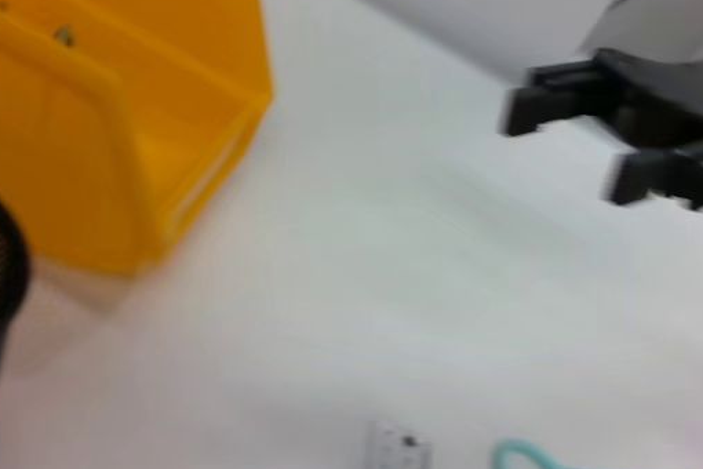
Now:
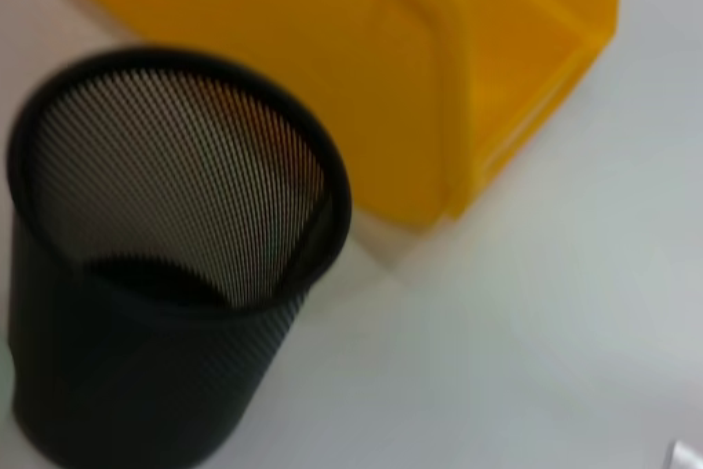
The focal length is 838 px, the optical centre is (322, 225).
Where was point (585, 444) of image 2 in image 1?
[299, 436]
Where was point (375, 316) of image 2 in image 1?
[97, 362]
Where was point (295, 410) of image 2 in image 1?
[27, 461]
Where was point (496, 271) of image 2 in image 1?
[207, 303]
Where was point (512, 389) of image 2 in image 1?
[231, 402]
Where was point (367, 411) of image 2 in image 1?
[98, 448]
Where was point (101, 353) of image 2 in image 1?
out of view
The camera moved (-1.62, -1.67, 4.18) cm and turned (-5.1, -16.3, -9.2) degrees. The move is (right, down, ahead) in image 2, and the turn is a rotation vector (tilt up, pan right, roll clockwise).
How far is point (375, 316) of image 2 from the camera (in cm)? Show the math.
Match in image 1: (97, 362)
Lens distortion: small
With the camera's turn undone = (97, 362) rotated by (5.1, 16.3, 9.2) degrees = (329, 265)
Disparity in y = 265 - 316 = -51 px
Pixels from centre = 265 - 225 = 40 px
Depth = (focal length * move down - pixels from centre * move ahead) / disparity = (838 * (-1.67) - 40 * 4.18) / (-51) = (-1399.46 - 167.2) / (-51) = -1566.66 / (-51) = 30.7 cm
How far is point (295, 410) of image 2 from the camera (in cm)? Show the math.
Match in image 1: (27, 461)
Lens distortion: small
With the camera's turn undone = (27, 461) rotated by (5.1, 16.3, 9.2) degrees = (254, 343)
Disparity in y = 343 - 410 = -67 px
Pixels from centre = 343 - 225 = 118 px
Depth = (focal length * move down - pixels from centre * move ahead) / disparity = (838 * (-1.67) - 118 * 4.18) / (-67) = (-1399.46 - 493.24) / (-67) = -1892.7 / (-67) = 28.2 cm
